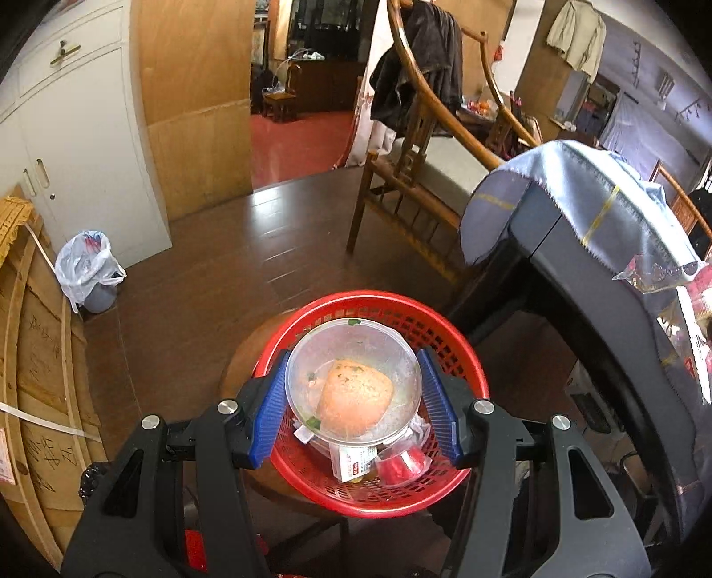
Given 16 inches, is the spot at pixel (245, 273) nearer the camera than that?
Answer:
Nope
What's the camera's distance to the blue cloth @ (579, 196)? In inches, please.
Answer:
6.5
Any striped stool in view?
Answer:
Nope
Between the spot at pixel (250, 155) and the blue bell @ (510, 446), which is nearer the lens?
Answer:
Not in view
